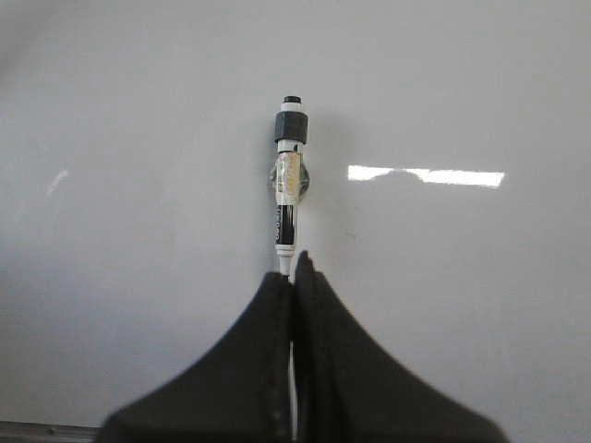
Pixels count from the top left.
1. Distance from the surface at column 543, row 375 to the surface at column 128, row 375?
I'd say 0.314m.
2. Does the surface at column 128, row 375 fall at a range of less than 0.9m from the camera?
yes
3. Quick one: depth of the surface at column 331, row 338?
Its depth is about 0.087m.
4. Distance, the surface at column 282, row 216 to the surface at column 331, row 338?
Approximately 0.242m.
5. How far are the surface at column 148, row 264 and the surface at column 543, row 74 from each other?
It's about 0.337m.
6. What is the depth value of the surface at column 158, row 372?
Approximately 0.352m.
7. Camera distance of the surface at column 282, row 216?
Around 0.328m.
